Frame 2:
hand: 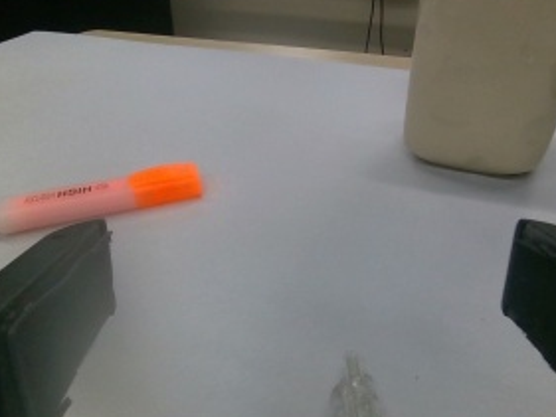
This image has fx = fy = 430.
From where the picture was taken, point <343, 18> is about 57.3 inches away.
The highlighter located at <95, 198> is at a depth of 9.5 inches.
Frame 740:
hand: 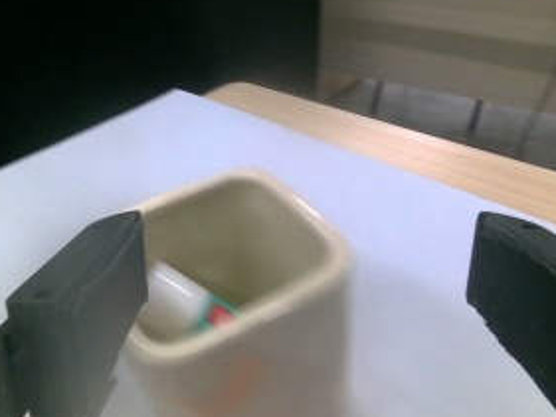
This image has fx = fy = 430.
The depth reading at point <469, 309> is 9.9 inches.
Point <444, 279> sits 10.6 inches from the camera.
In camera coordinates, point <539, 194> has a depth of 14.2 inches.
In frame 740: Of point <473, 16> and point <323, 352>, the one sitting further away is point <473, 16>.
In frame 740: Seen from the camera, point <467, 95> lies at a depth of 54.4 inches.
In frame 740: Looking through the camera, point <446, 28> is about 51.6 inches away.
